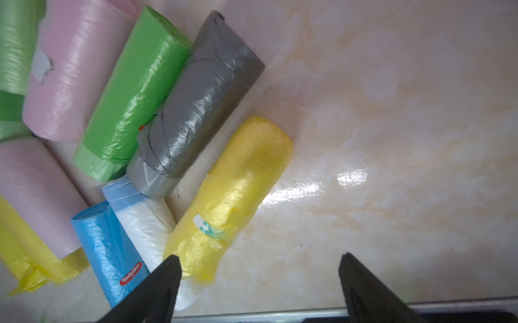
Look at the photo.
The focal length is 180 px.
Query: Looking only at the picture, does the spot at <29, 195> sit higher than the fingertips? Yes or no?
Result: Yes.
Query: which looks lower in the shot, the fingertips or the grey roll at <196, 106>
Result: The fingertips.
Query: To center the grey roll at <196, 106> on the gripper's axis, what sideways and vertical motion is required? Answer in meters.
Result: Left: 0.044 meters, then up: 0.063 meters.
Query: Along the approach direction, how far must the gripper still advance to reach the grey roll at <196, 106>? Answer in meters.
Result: 0.070 meters.
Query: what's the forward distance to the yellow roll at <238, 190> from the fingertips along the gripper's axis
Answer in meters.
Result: 0.049 meters.
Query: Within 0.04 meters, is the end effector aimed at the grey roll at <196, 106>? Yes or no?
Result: No.
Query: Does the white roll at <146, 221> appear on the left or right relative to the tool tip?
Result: Left.
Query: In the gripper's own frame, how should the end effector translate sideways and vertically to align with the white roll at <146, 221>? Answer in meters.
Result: Left: 0.108 meters, then down: 0.040 meters.
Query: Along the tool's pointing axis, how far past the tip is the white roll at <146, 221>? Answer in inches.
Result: 2.8 inches.
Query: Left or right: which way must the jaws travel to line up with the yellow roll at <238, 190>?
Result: Left.
